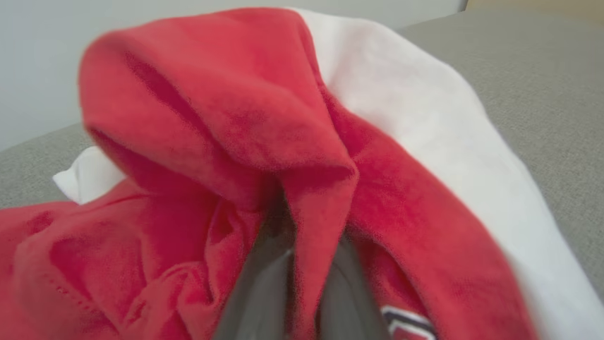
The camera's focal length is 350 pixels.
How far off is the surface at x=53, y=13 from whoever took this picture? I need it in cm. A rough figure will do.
Roughly 34 cm.

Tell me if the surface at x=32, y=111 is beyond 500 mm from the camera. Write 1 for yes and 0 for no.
0

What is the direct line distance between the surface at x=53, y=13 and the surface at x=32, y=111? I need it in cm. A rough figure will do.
10 cm or so.

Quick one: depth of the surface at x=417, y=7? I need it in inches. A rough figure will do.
It's about 28 in away.

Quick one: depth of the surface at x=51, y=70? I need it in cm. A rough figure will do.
Roughly 36 cm from the viewpoint.

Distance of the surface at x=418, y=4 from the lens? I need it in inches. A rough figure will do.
Around 28 in.

